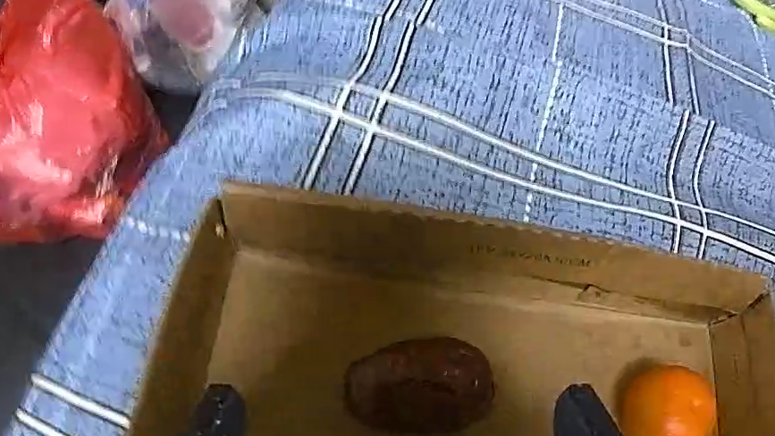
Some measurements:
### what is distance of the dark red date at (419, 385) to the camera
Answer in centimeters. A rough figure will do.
~15 cm

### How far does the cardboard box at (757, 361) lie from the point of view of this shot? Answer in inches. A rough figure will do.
~7 in

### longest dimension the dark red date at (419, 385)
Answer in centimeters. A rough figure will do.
~4 cm

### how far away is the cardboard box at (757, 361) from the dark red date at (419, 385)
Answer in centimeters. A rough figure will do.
~13 cm

